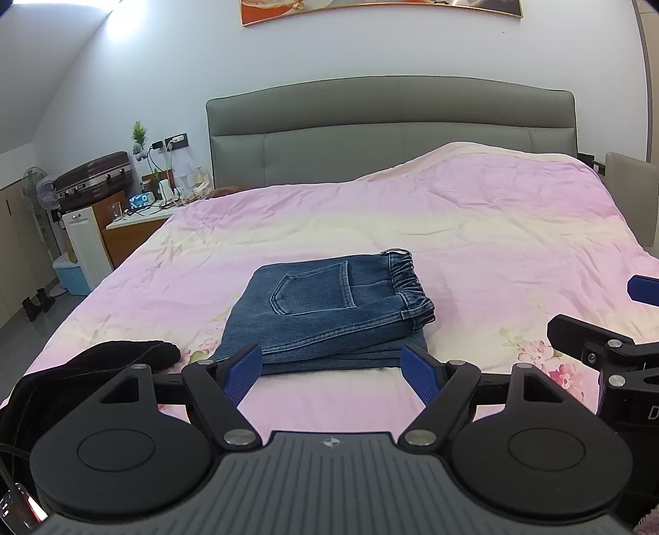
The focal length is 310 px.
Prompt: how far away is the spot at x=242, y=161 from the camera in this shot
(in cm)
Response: Looks like 139 centimetres.

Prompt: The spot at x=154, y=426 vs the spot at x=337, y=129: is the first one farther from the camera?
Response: Nope.

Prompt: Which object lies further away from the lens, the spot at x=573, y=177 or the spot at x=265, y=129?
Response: The spot at x=265, y=129 is more distant.

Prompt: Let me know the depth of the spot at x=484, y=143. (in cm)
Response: It's roughly 117 centimetres from the lens.

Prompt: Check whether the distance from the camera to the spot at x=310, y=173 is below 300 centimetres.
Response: Yep.

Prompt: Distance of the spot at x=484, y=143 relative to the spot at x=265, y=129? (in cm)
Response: The distance is about 102 centimetres.

